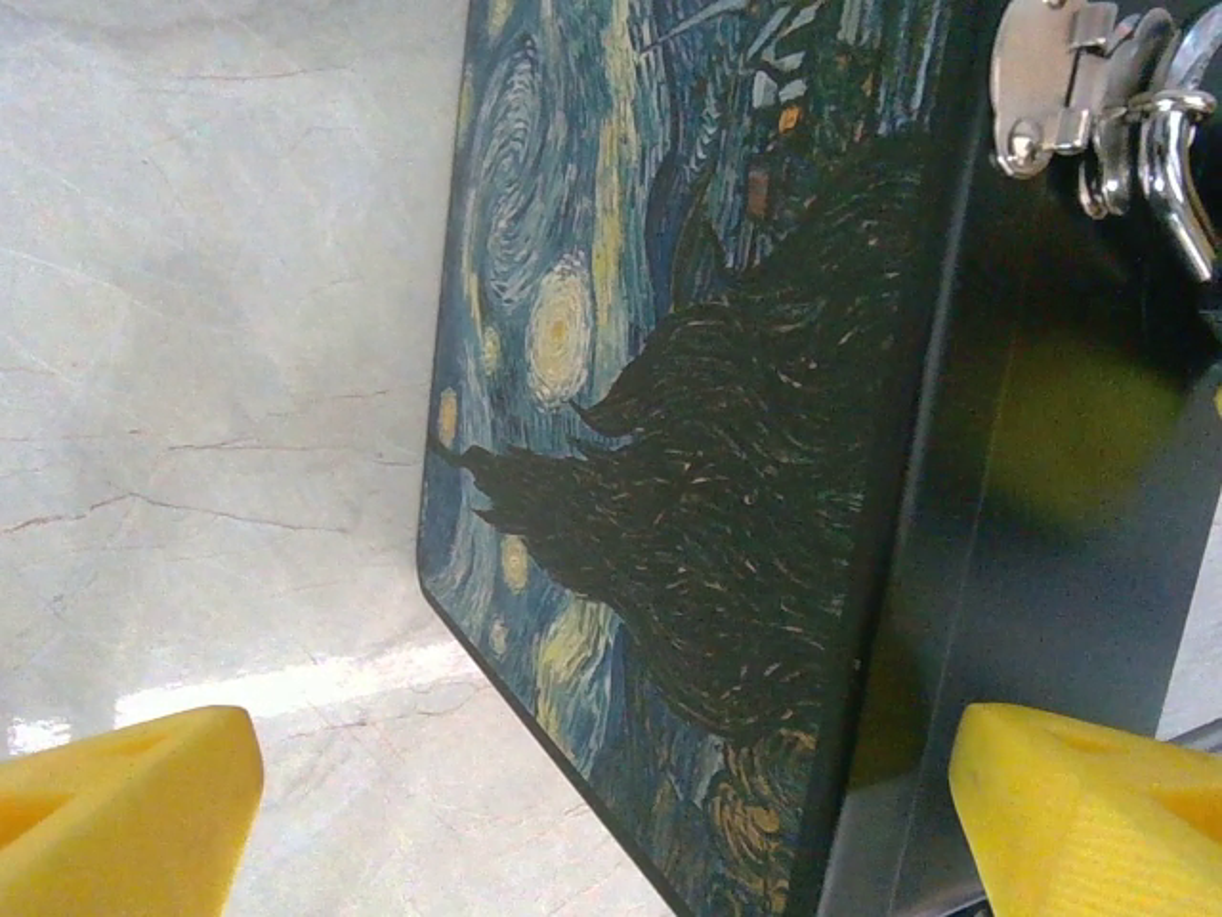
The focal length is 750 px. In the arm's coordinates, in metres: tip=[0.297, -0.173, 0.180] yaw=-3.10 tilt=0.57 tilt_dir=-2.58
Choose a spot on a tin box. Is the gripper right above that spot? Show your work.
Tin box: pixel (726, 478)
Where the gripper would land: (350, 493)
Error right in the picture ≈ 0.024 m
Error up in the picture ≈ 0.029 m
Picture right, in the arm's axes = (cos(yaw), sin(yaw)) = (cos(-3.10), sin(-3.10)) = (-0.999, -0.042)
Picture up, in the arm's axes = (-sin(yaw), cos(yaw)) = (0.042, -0.999)
Move = error right · picture right + error up · picture up = 0.024 · (-0.999, -0.042) + 0.029 · (0.042, -0.999) = (-0.023, -0.030) m
New position = tip + move = (0.297, -0.173) + (-0.023, -0.030) = (0.274, -0.203) m
Distance to move = √((-0.023)² + (-0.030)²) = 0.038 m
Lined up (within 0.02 m)? 0.038 ≥ 0.02, so no
